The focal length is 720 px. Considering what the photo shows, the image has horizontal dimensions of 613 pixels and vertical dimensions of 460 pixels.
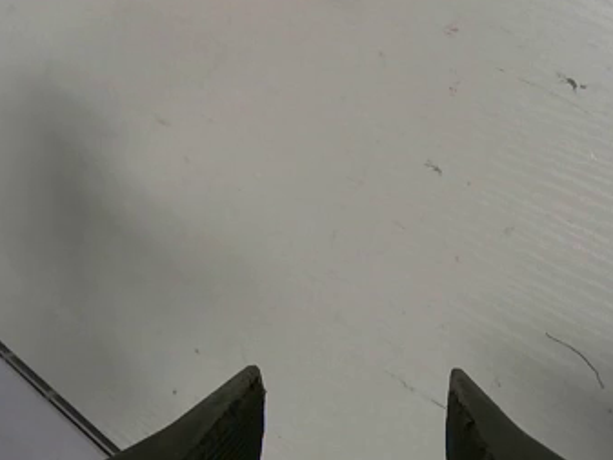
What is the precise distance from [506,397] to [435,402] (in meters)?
0.034

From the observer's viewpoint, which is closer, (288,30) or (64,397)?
(288,30)

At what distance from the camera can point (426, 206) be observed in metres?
0.286

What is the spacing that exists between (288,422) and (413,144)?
0.154 m

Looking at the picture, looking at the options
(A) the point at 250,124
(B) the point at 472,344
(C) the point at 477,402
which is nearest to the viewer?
(C) the point at 477,402

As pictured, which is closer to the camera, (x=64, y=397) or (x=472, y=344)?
(x=472, y=344)

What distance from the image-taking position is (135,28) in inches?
15.29

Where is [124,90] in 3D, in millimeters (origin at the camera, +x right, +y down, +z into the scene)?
(-95, -73, 400)

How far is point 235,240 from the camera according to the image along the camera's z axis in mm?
359

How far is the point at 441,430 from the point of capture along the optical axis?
0.962ft

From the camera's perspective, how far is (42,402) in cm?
49.9

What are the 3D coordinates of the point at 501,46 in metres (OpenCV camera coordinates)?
(0.071, -0.066, 0.259)

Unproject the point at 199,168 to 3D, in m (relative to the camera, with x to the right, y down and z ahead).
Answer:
(-0.053, -0.030, 0.370)

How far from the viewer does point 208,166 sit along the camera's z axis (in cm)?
36.5

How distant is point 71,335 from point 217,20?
0.754ft

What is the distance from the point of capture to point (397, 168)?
0.293 m

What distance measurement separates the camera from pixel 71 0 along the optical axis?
0.419 meters

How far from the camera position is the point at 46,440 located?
0.502 metres

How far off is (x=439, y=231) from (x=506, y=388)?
0.222 feet

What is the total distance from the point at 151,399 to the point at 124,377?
26 millimetres

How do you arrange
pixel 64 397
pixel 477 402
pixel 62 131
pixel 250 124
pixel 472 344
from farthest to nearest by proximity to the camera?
pixel 64 397
pixel 62 131
pixel 250 124
pixel 472 344
pixel 477 402

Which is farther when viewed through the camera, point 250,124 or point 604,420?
point 250,124

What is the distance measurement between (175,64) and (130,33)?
0.125 feet
